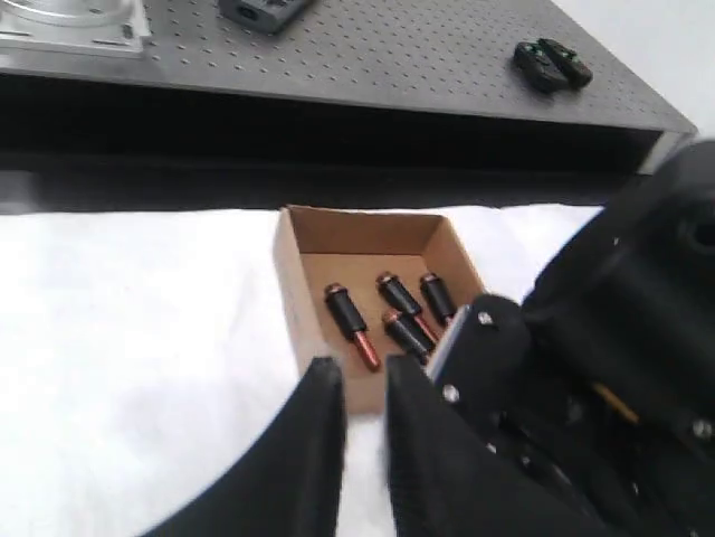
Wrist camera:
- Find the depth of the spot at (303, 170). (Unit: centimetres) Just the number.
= 57.8
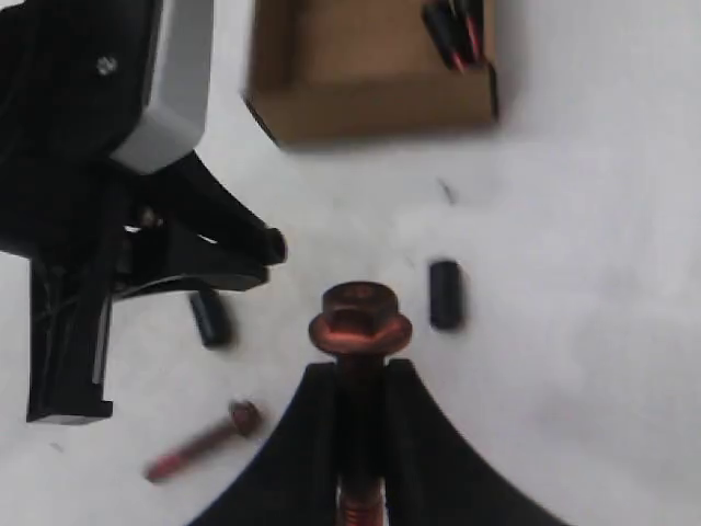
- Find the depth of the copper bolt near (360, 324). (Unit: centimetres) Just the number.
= 9.6
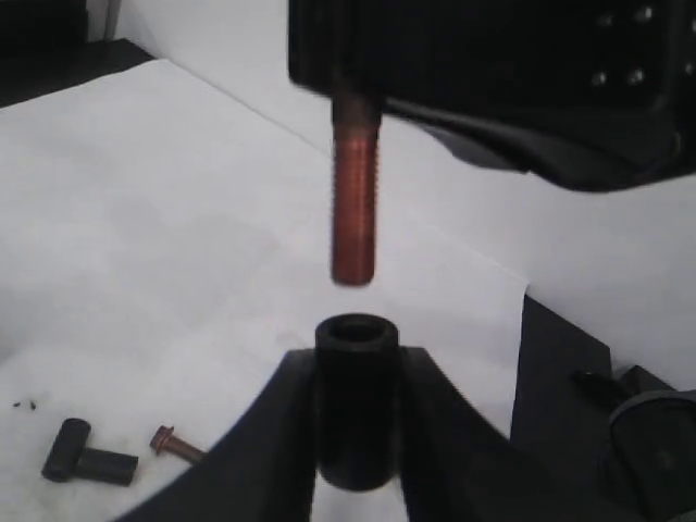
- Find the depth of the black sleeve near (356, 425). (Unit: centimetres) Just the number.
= 10.3
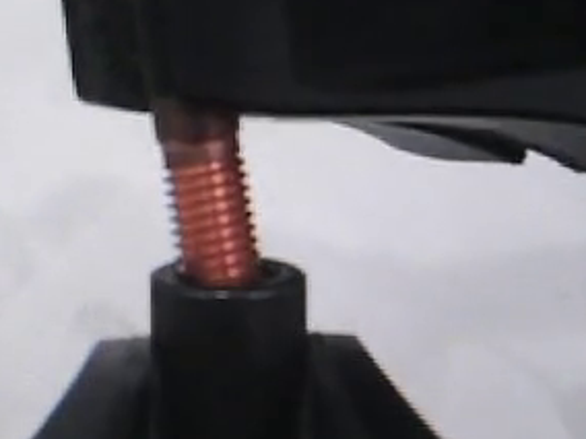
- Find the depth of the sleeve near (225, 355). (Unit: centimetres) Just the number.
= 10.5
